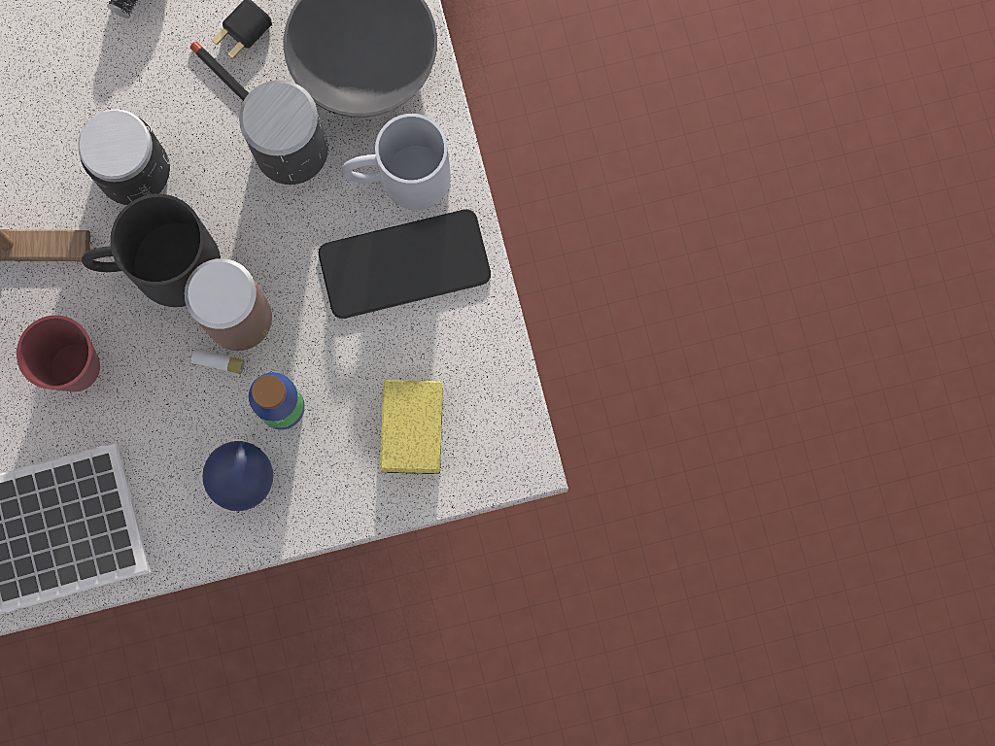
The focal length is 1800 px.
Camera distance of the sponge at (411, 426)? 1.72 m.
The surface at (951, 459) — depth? 2.68 m.
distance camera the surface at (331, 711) 2.63 m.
